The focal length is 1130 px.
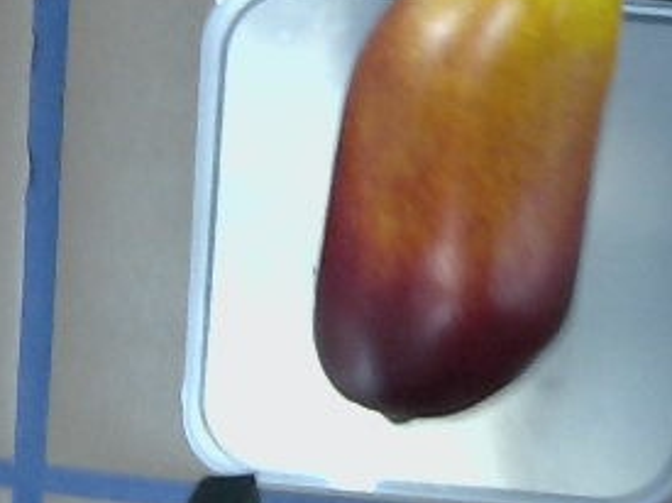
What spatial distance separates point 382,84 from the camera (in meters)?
0.251

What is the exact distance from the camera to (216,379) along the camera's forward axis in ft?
1.067

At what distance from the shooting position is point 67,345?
35.4 cm

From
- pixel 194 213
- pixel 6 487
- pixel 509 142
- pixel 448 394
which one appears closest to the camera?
pixel 509 142

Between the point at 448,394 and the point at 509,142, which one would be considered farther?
the point at 448,394

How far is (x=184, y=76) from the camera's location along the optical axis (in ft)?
1.076

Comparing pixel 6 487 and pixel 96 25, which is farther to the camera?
pixel 6 487

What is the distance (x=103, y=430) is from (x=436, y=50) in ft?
0.580

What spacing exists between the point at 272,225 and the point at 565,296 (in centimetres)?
8.5

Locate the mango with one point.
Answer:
[465, 179]

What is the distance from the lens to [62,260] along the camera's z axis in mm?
347

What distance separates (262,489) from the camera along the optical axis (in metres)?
0.360

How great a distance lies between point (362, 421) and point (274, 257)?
2.04 inches

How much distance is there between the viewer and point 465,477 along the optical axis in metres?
0.320

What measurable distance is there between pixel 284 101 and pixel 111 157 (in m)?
0.064

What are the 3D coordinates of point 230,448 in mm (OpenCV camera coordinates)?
(-29, 54, 330)

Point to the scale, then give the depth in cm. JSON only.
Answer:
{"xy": [670, 264], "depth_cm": 30.0}

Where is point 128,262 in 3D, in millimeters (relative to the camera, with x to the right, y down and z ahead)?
(-60, 3, 345)

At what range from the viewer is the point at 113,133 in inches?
13.19
